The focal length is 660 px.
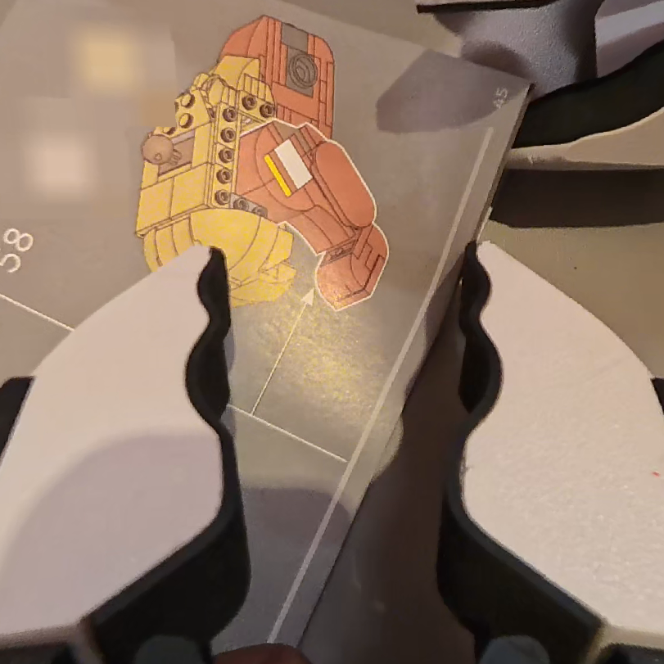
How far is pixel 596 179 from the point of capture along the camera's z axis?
165 millimetres

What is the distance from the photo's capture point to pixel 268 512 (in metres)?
0.150

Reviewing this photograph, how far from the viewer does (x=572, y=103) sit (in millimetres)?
134

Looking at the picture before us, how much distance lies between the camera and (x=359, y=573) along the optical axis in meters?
0.152

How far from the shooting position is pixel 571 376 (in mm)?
91

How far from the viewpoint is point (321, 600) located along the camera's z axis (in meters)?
0.151

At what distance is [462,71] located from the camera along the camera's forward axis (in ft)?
0.542

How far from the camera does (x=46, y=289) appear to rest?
154 millimetres
